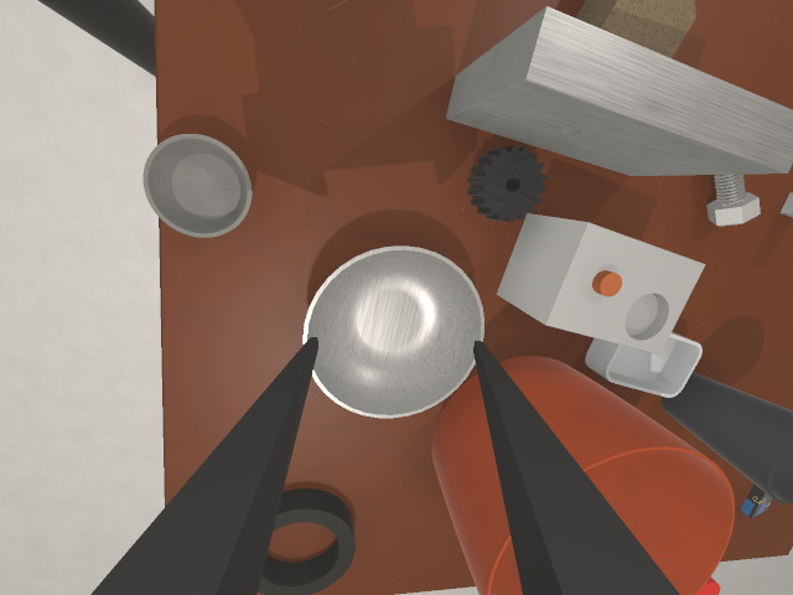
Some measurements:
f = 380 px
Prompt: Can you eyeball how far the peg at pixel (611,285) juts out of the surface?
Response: 0.8 cm

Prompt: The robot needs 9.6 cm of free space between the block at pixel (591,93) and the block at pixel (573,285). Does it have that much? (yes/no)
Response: no

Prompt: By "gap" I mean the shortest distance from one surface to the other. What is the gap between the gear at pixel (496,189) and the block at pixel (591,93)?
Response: 0.7 cm

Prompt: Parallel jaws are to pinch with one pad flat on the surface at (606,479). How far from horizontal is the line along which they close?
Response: 3°

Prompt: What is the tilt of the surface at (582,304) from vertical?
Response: 90°

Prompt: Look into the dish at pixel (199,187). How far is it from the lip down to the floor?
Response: 1.8 cm

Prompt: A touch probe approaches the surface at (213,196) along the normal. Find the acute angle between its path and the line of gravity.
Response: 0°

